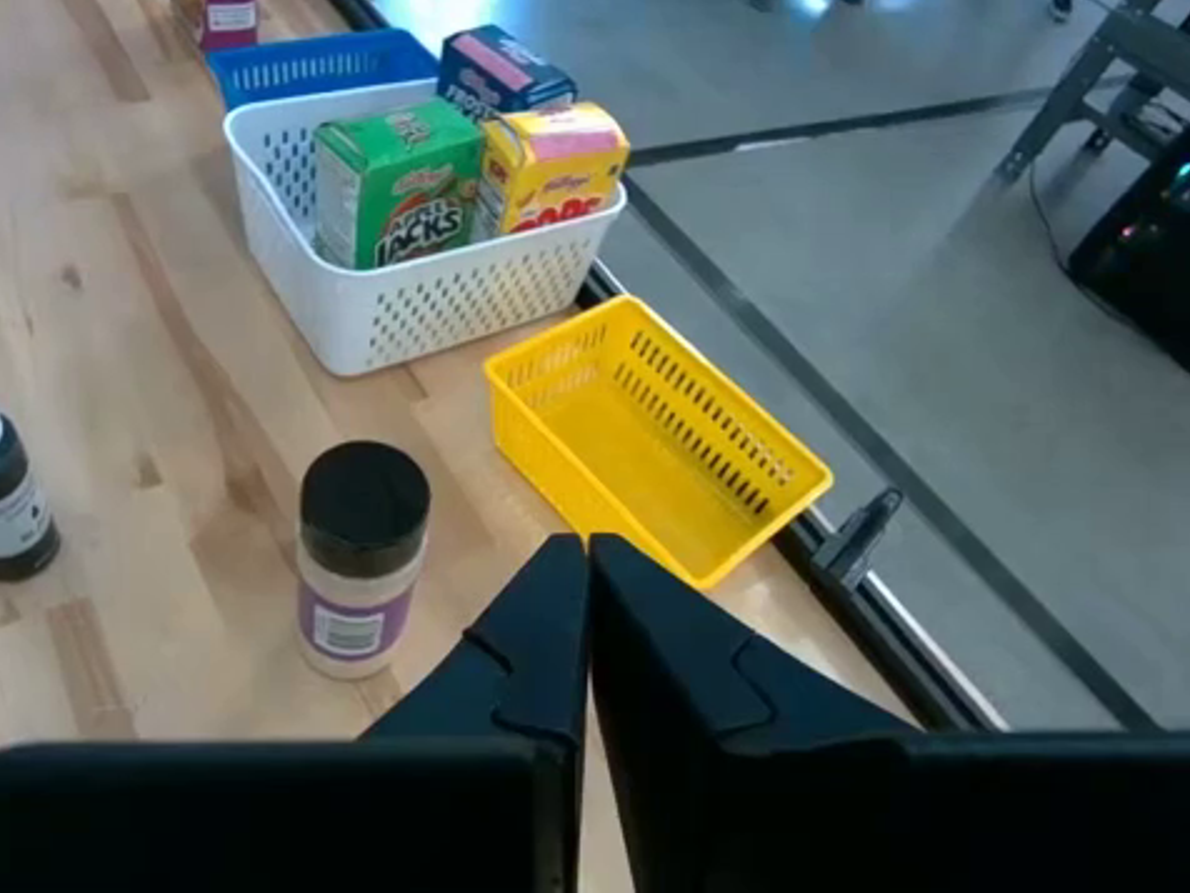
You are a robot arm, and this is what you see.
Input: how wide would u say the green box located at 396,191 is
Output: Looks like 8.5 cm.
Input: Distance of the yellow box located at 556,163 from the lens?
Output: Roughly 41.6 cm.
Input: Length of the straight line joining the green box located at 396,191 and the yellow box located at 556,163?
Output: Close to 8.5 cm.
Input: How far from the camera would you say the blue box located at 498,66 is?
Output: Maybe 44.0 cm.
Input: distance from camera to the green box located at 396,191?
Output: The camera is 38.9 cm from the green box located at 396,191.
